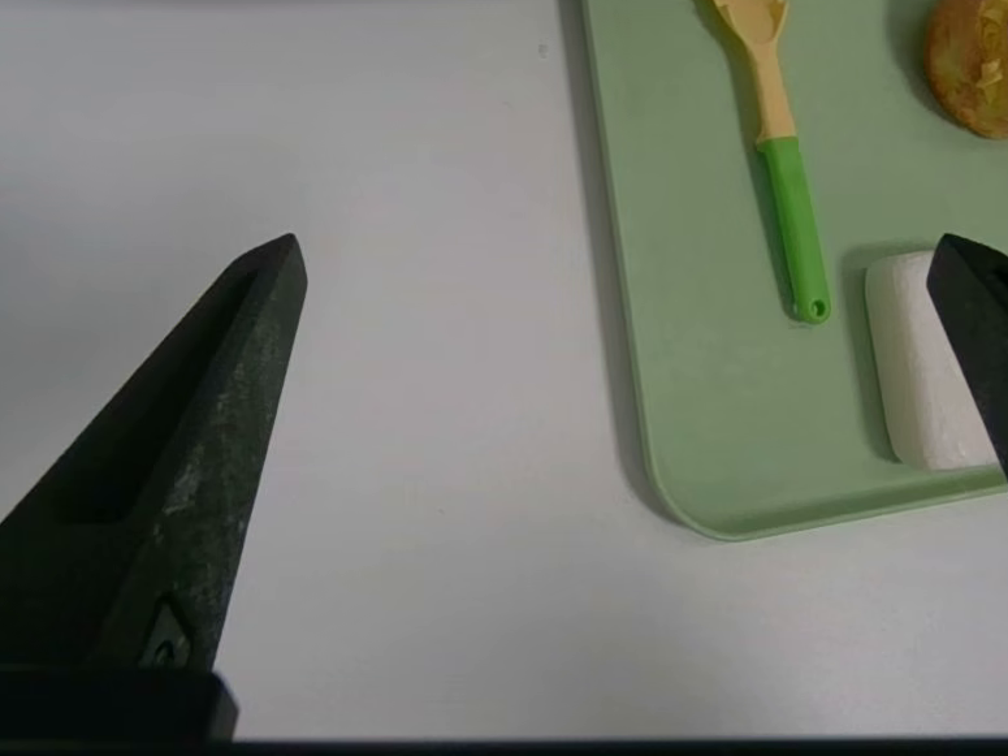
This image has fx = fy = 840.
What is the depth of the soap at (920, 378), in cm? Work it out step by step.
Real size ≈ 8.6 cm
Endpoints: (883, 259), (949, 468)
Size in the image = √((949 - 883)² + (468 - 259)²) = 219 px
Distance from the camera = focal length · real size / size in the image = 840 · 8.6 / 219 = 33.0 cm
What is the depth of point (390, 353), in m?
0.309
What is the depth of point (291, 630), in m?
0.286
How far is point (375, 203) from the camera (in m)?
0.317
